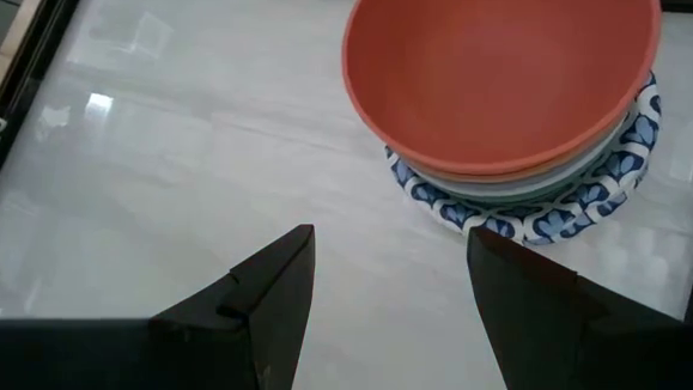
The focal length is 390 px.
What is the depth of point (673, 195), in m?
0.27
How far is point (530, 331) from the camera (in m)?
0.07
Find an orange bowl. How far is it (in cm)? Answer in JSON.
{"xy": [499, 49], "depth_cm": 24.7}
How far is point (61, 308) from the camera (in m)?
0.50
